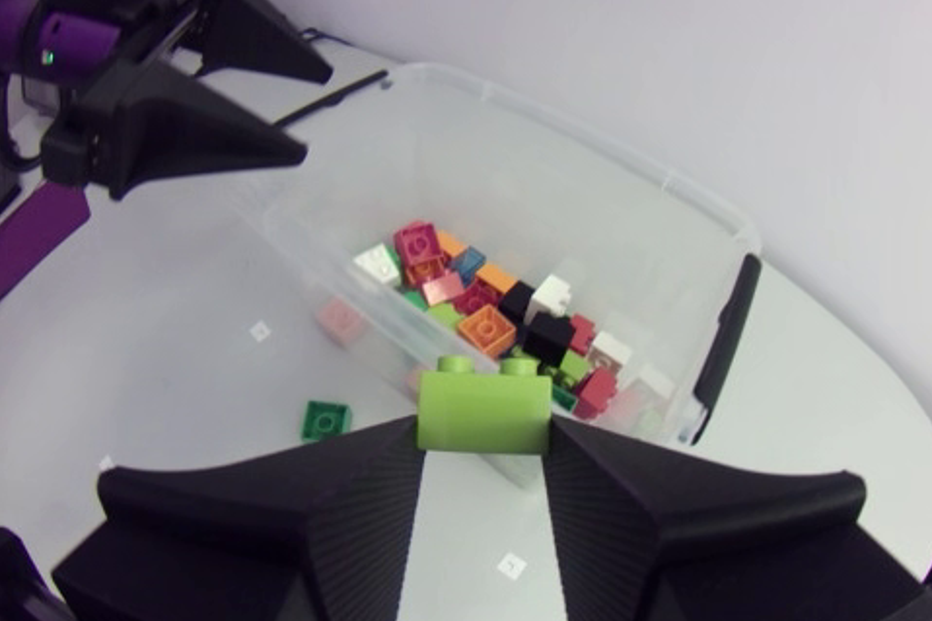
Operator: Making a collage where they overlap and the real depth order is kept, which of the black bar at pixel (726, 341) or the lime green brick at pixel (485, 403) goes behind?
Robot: the black bar
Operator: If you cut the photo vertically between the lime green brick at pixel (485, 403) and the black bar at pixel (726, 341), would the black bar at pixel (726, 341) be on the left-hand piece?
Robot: no
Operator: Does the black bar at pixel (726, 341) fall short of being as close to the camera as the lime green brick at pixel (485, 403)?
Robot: yes
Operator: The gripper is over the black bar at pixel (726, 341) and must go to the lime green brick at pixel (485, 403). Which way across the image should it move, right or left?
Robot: left
